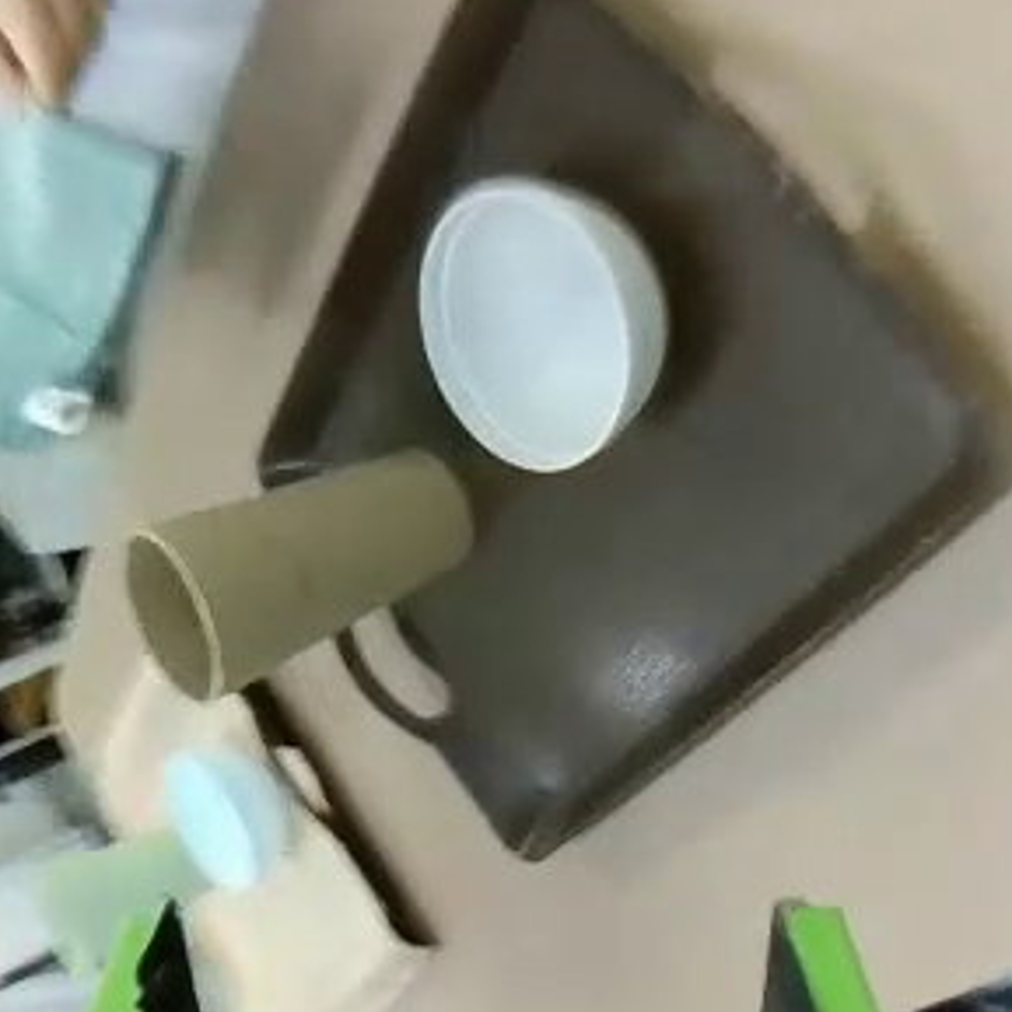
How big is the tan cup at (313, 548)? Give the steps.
True span ~ 17.0 cm
Edges: (144, 633), (455, 478)
Span in pixels = sqrt((455 - 144)**2 + (633 - 478)**2) = 347 px
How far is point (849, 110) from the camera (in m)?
0.40
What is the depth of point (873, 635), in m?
0.48
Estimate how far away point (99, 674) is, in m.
1.15
